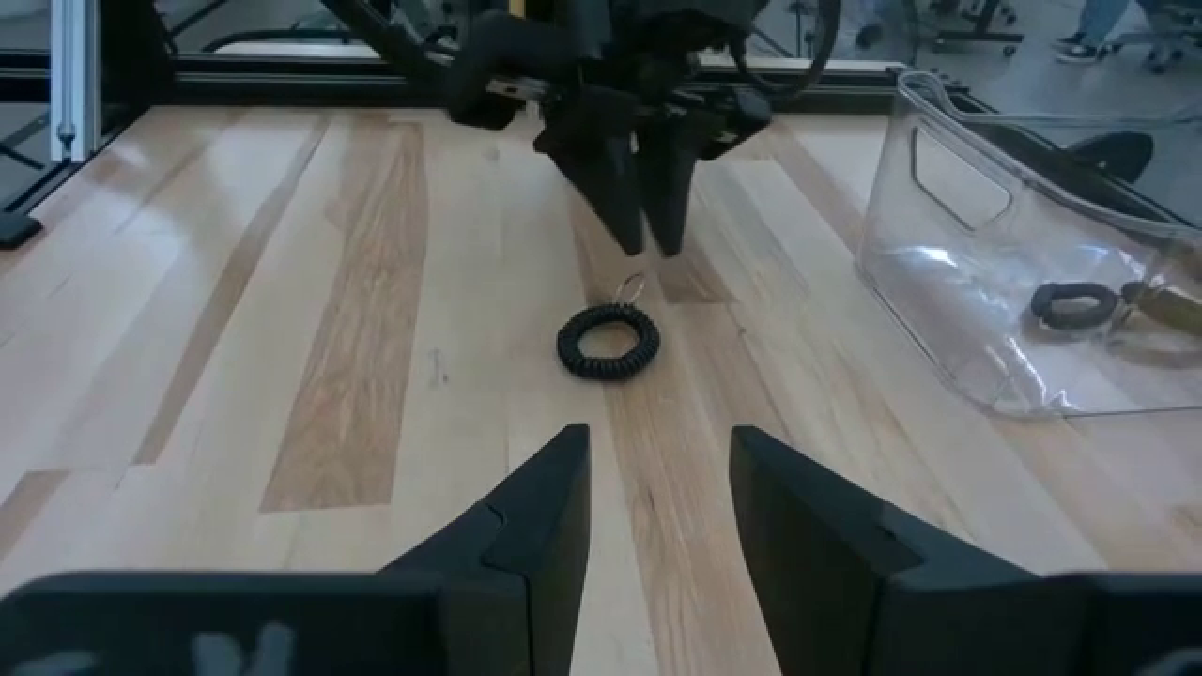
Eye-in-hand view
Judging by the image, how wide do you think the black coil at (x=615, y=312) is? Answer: Approximately 1.9 inches.
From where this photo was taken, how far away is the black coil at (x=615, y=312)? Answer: Approximately 12.1 inches.
